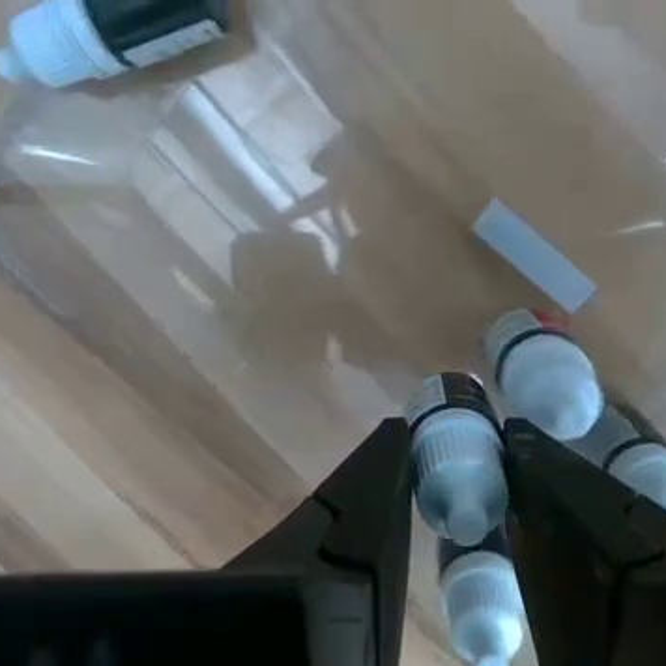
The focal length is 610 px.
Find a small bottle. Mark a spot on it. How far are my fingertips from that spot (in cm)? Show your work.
Where the fingertips would meet: pixel (460, 442), depth: about 10.9 cm
Small bottle: pixel (545, 371), depth: about 11.4 cm
Ahead = object depth - fingertip depth = 11.4 - 10.9 = 0.5 cm
Right of the fingertips: about 1.6 cm
Down from the fingertips: about -1.2 cm
Straight-line distance = sqrt(ahead^2 + right^2 + down^2) = sqrt(0.5^2 + 1.6^2 + (-1.2)^2) = 2.1 cm
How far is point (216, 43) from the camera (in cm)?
13.7
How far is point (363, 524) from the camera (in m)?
0.067
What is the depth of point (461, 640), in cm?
12.3
